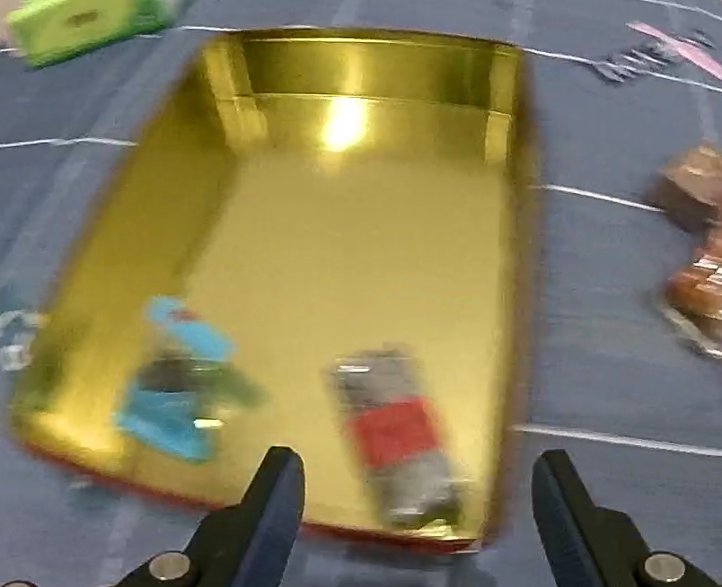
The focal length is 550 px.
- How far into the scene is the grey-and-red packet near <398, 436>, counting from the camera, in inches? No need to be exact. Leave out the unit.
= 7
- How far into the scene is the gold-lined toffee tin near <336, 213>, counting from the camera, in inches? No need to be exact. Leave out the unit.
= 10
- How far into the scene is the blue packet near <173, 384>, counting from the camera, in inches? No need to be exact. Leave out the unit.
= 8
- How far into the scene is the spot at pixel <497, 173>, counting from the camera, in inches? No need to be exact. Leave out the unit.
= 10
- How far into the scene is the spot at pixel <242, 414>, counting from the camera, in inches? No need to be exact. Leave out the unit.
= 8
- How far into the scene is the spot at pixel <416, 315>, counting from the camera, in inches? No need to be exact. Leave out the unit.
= 9
